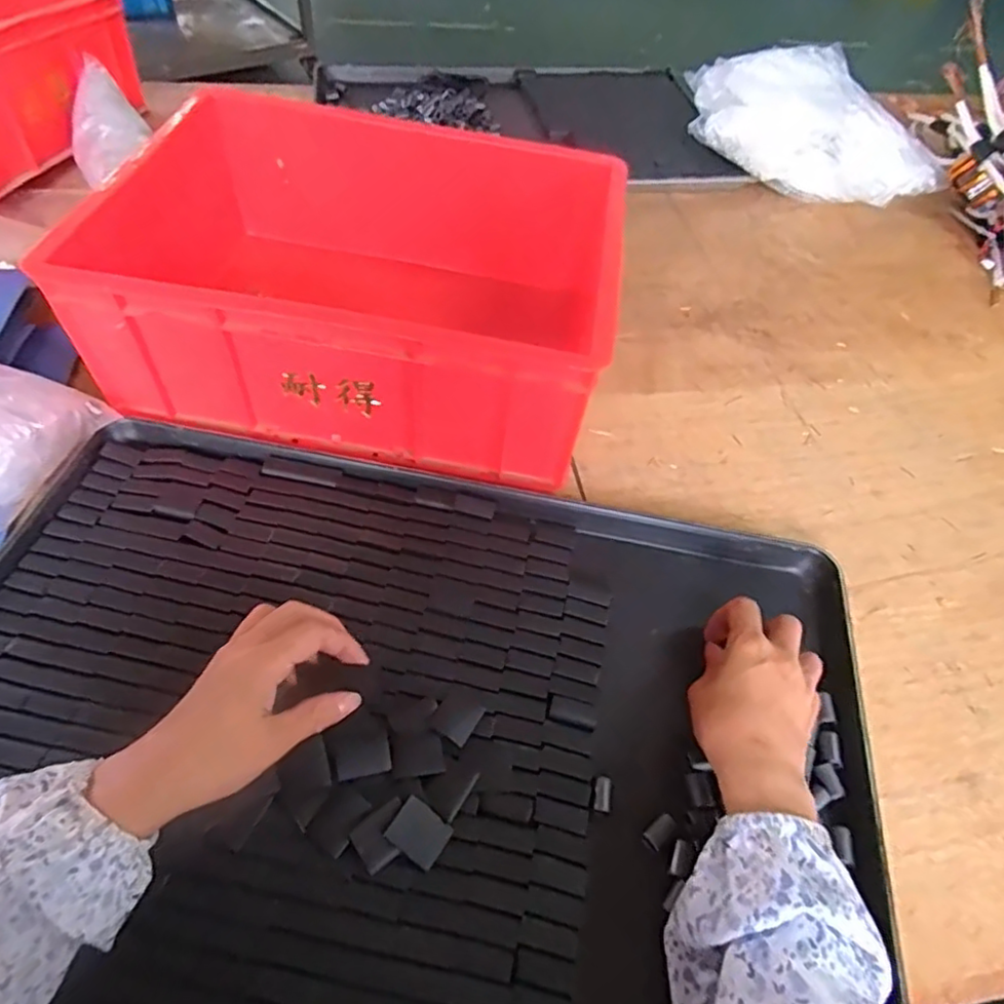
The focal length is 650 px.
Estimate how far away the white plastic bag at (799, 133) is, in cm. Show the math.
Edges: (687, 73), (944, 185)
Real span: about 39.4 cm
Apparent span = sqrt((944 - 687)^2 + (185 - 73)^2) = 280 px
Distance from the camera = focal length * real span / apparent span = 650 * 39.4 / 280 = 91.5 cm
